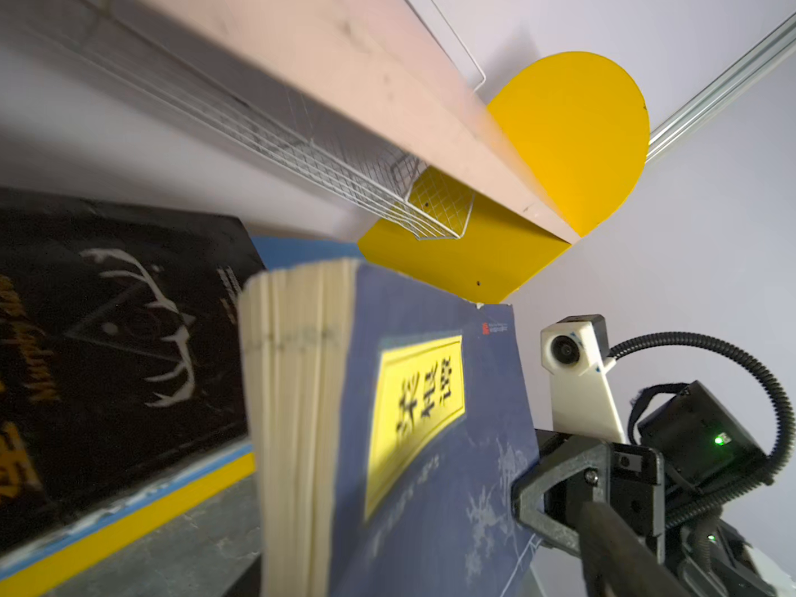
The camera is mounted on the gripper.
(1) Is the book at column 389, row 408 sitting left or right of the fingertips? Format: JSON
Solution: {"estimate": "left"}
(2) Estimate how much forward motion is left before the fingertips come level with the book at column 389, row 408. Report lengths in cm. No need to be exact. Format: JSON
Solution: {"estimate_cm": 1}
